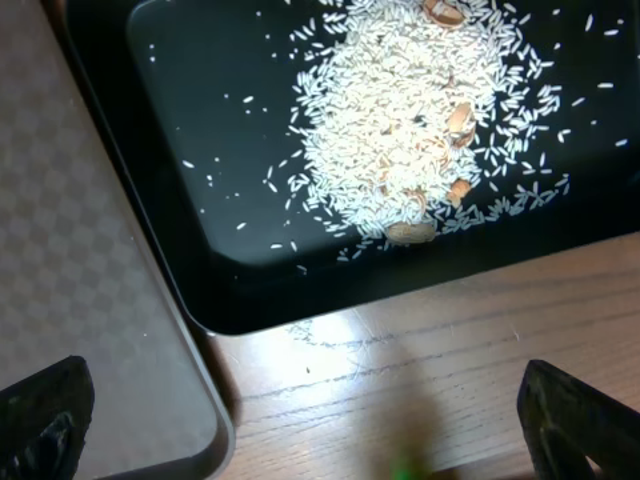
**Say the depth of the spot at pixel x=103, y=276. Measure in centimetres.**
It's roughly 26 centimetres from the lens.

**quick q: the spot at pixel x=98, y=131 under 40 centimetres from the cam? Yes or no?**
yes

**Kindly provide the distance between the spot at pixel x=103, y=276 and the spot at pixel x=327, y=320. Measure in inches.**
About 6 inches, straight-line.

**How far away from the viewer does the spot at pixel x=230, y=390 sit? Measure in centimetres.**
Looks like 29 centimetres.

